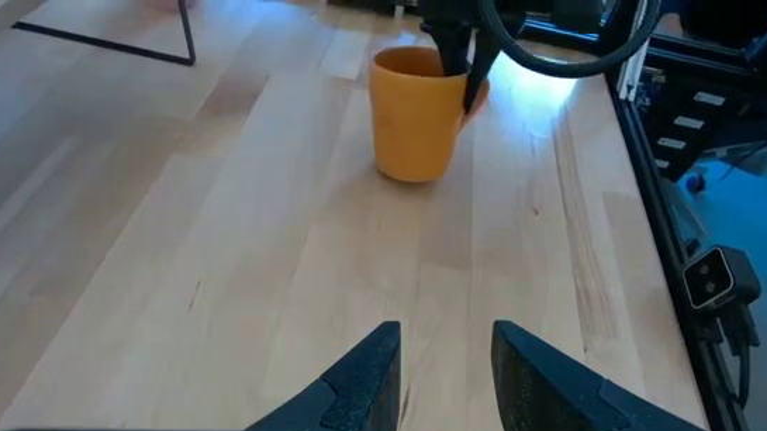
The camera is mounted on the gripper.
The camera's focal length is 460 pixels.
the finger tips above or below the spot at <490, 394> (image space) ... above
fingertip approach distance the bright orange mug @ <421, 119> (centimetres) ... 30
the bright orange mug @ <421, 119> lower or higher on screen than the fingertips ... higher
